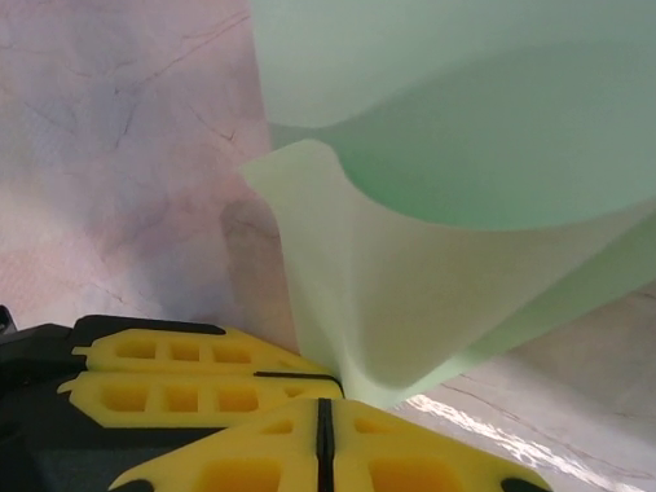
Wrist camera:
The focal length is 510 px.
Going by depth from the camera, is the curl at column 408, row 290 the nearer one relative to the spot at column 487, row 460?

no

